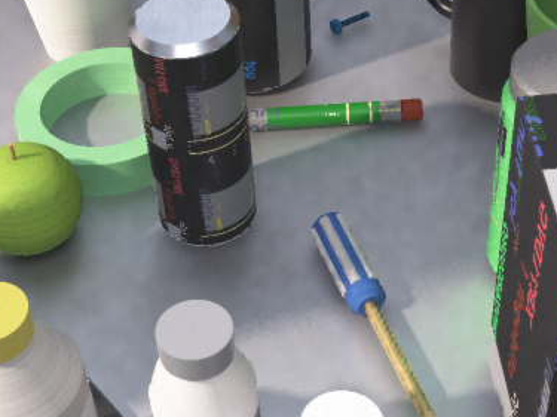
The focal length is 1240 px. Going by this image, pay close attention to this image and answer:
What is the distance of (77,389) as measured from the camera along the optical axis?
483 mm

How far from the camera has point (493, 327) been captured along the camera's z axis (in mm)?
574

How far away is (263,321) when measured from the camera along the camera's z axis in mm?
623

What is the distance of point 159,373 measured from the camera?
48.4cm

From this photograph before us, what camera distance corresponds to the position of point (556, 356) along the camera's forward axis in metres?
0.45

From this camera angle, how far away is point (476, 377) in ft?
1.94

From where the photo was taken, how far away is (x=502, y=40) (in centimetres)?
70.2

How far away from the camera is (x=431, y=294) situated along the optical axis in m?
0.63
